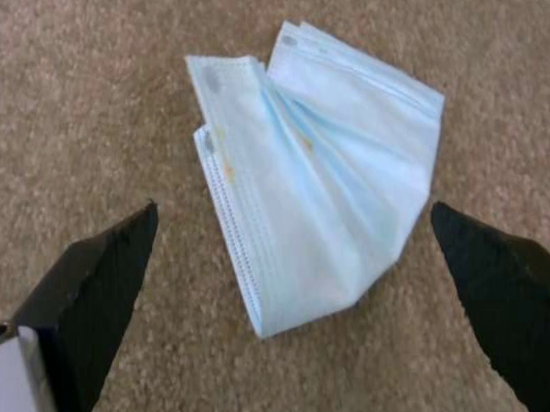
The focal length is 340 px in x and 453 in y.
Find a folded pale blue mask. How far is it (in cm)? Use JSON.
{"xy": [320, 175], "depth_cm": 14.3}
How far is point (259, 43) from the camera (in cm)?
18.3
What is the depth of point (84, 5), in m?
0.185
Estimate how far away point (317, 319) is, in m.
0.140
